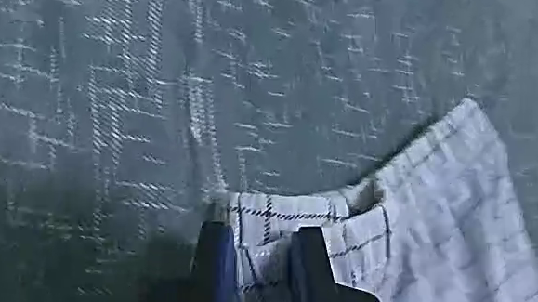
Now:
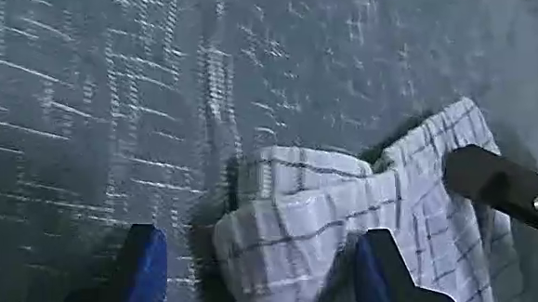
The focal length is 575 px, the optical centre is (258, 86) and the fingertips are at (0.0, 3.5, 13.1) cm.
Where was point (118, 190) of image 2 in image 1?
[104, 211]
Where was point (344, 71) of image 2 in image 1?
[339, 85]
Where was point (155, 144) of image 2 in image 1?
[138, 168]
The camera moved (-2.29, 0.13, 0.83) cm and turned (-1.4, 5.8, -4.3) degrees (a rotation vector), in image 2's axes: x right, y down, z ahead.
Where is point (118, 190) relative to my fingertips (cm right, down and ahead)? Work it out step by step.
Match in image 1: (104, 211)
Lens distortion: small
Corrected for the turn = (104, 211) rotated by (1.4, -5.8, 4.3) degrees = (32, 186)
Parallax in x = 32 - 118 = -86 px
Pixels from centre = 32 - 258 = -226 px
Depth = (focal length * move right - pixels from centre * move ahead) / parallax = (575 * (-2.29) - (-226) * 0.83) / (-86) = (-1316.75 - (-187.58)) / (-86) = -1129.17 / (-86) = 13.1 cm
Right of the camera = (x - centre x) * depth / focal length = (118 - 258) * 13.1 / 575 = -3.2 cm
Down from the camera = (y - centre y) * depth / focal length = (190 - 86) * 13.1 / 575 = 2.4 cm
Offset = (right, down, depth) - fingertips = (-3.2, 2.4, 13.1) - (0.0, 3.5, 13.1) = (-3.2, -1.1, 0.0) cm
Would the fingertips close on that exact spot? maybe
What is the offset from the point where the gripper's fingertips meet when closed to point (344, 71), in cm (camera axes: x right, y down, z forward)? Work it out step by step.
Match in image 1: (339, 85)
Lens distortion: small
Corrected for the turn = (339, 85) rotated by (1.4, -5.8, 4.3) degrees = (281, 75)
Parallax in x = 281 - 344 = -63 px
Pixels from centre = 281 - 258 = 23 px
Depth = (focal length * move right - pixels from centre * move ahead) / parallax = (575 * (-2.29) - 23 * 0.83) / (-63) = (-1316.75 - 19.09) / (-63) = -1335.84 / (-63) = 21.2 cm
Right of the camera = (x - centre x) * depth / focal length = (344 - 258) * 21.2 / 575 = 3.2 cm
Down from the camera = (y - centre y) * depth / focal length = (71 - 86) * 21.2 / 575 = -0.6 cm
Offset = (right, down, depth) - fingertips = (3.2, -0.6, 21.2) - (0.0, 3.5, 13.1) = (3.2, -4.1, 8.1) cm
Would the fingertips close on that exact spot? no
